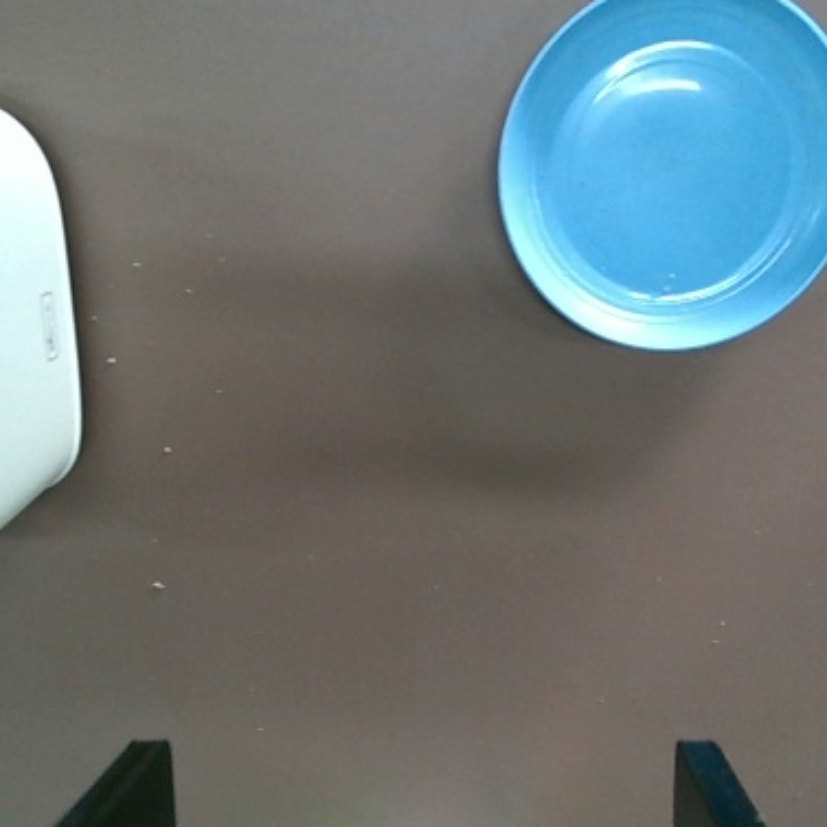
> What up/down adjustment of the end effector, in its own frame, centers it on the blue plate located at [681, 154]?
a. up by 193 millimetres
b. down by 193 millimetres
a
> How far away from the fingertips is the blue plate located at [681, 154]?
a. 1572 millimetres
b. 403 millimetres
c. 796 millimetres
b
